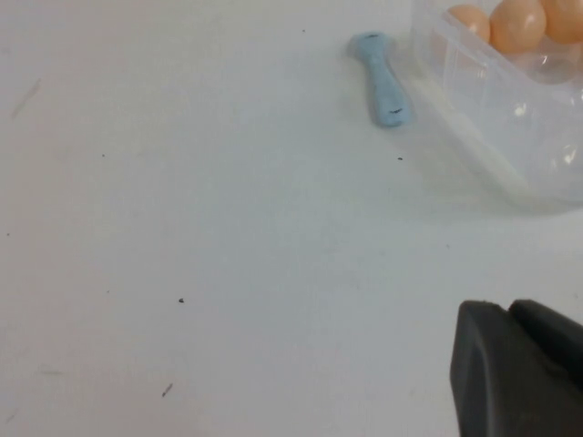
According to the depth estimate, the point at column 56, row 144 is 349mm from the camera.
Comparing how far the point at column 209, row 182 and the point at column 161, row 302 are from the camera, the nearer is the point at column 161, row 302.
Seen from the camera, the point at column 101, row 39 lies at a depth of 436mm.
